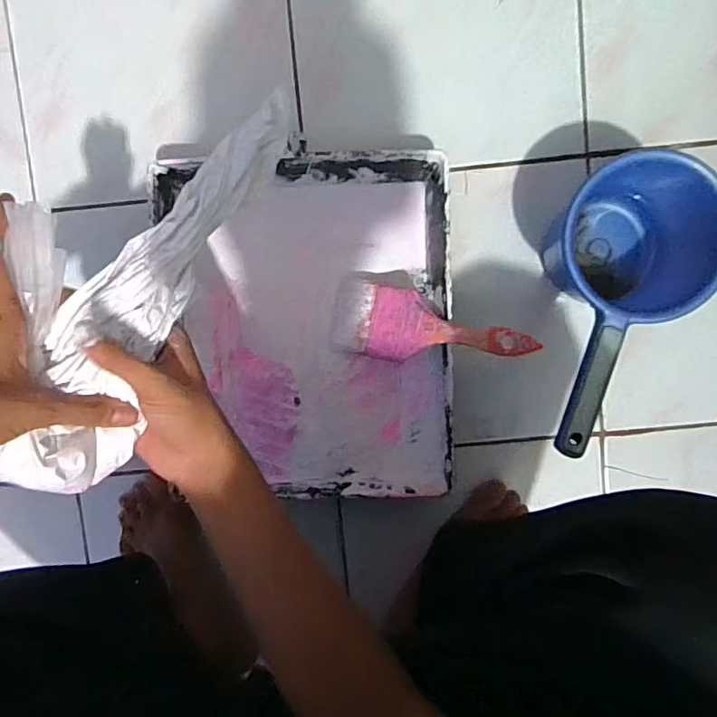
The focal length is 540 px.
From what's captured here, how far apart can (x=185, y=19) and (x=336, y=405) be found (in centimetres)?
43.4

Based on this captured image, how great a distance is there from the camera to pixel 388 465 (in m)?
0.563

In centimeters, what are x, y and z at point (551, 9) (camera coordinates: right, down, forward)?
(19.8, -35.7, 55.4)

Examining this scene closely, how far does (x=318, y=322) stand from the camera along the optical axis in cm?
57.4

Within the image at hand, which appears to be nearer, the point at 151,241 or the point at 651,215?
the point at 151,241

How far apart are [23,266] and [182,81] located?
1.110 ft

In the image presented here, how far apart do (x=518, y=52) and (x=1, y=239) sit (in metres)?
0.514

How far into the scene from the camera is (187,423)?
1.174ft

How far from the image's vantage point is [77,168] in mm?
584

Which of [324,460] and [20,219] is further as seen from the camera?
[324,460]

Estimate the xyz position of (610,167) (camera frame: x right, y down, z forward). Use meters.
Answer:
(0.211, -0.160, 0.453)

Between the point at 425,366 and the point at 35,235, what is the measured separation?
0.359 m

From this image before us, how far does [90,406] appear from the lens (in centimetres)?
34.3

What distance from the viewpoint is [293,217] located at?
568mm

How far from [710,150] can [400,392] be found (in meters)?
0.411

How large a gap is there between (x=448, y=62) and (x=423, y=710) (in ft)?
1.929

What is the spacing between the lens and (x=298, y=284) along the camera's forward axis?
57.5 cm

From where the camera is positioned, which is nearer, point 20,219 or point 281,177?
point 20,219

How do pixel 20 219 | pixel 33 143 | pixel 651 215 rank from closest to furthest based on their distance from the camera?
pixel 20 219 → pixel 651 215 → pixel 33 143

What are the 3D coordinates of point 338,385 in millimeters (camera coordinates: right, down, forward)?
(-22, 28, 573)

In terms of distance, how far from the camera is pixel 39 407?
31.9 cm

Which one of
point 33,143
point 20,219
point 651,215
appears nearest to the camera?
point 20,219

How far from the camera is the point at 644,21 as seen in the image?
1.814 ft
